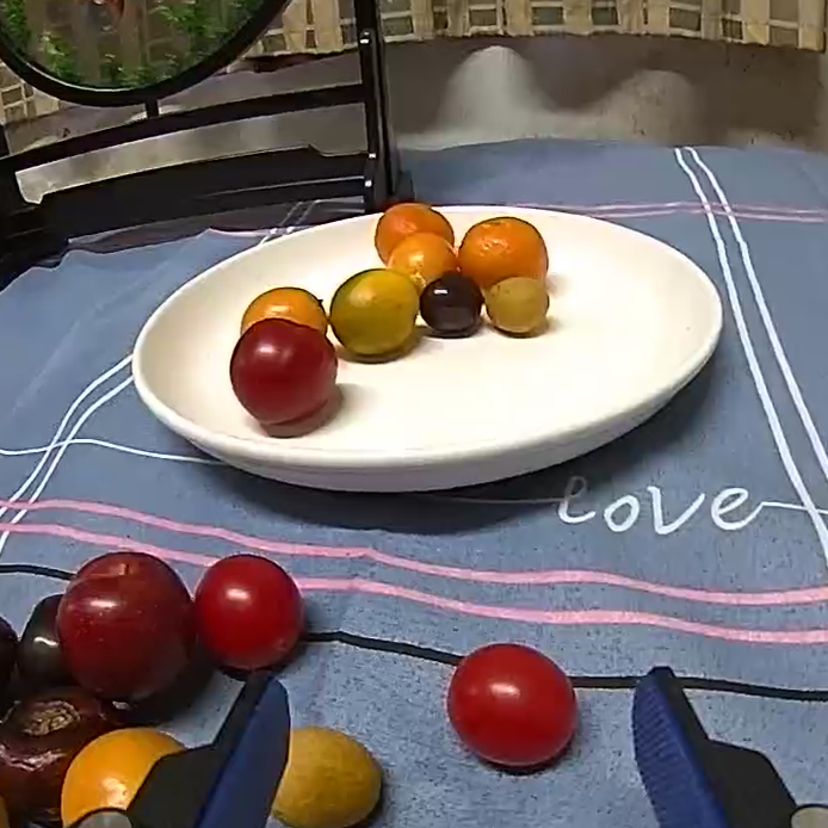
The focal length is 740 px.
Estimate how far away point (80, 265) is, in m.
0.49
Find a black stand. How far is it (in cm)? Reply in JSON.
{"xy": [20, 234], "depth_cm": 51.4}
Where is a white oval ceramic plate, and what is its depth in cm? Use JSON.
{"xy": [484, 406], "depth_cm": 28.7}
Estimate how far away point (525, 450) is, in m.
0.22
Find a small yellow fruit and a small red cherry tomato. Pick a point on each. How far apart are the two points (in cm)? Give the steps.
Small yellow fruit: pixel (332, 783), depth ~ 15.0 cm
Small red cherry tomato: pixel (511, 702), depth ~ 15.9 cm
Difference in the image plane ~ 4.3 cm
Depth difference = 15.9 - 15.0 = 0.9 cm
Straight-line distance = sqrt(difference in the image plane**2 + depth difference**2) = sqrt(4.3**2 + 0.9**2) = 4.4 cm
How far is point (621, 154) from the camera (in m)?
0.55
